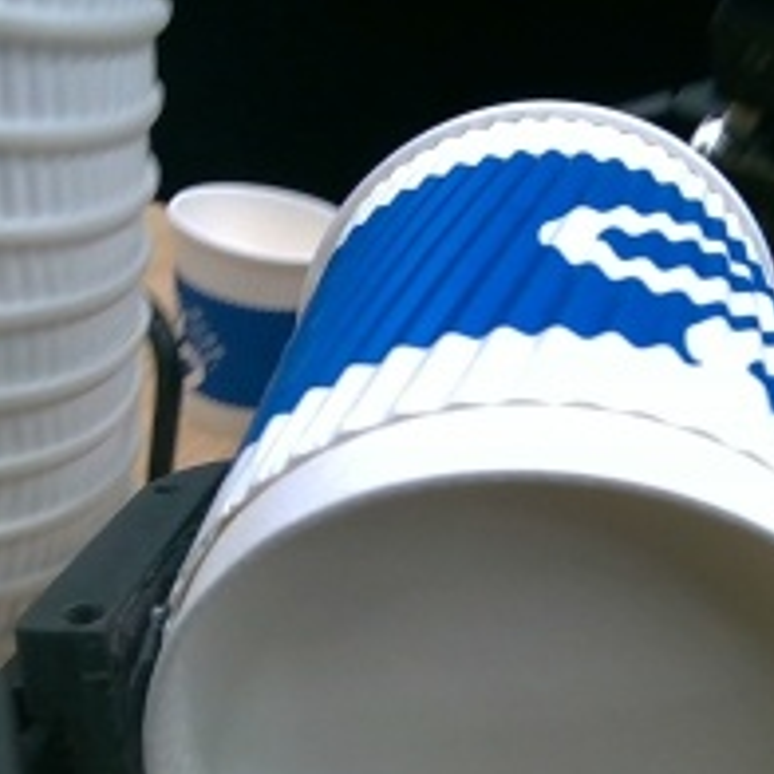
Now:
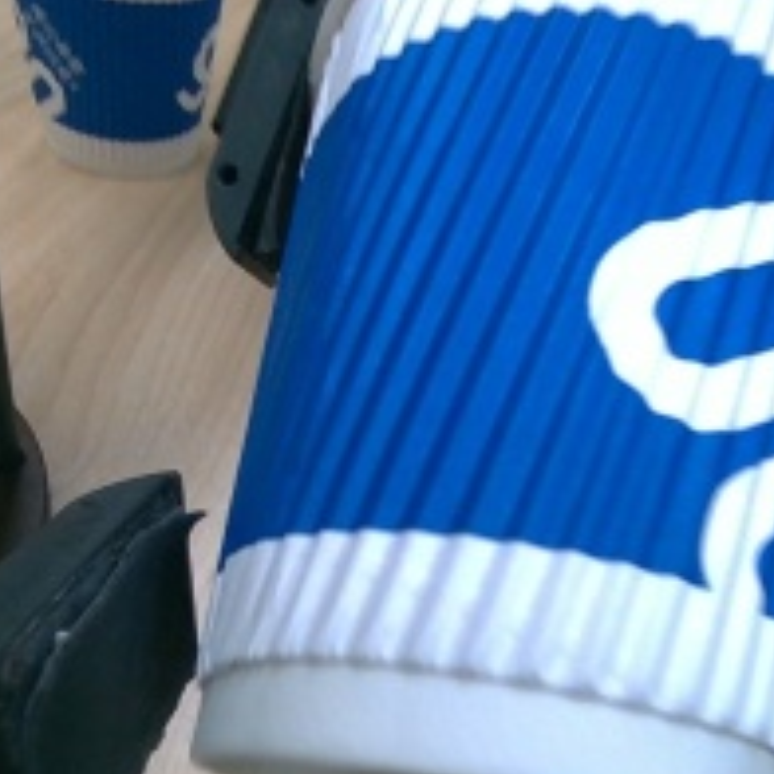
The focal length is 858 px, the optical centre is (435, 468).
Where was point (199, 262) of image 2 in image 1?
hidden
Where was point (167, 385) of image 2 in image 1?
hidden
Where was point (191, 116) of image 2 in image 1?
hidden
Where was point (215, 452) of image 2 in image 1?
hidden
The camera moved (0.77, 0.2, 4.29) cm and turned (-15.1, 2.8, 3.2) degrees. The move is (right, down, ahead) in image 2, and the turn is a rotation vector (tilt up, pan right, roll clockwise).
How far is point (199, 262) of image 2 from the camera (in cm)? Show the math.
Match in image 1: hidden, so can't triangulate
Depth by eye ≈ 29.7 cm
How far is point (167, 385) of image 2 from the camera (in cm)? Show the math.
Match in image 1: hidden, so can't triangulate
Depth by eye ≈ 25.5 cm
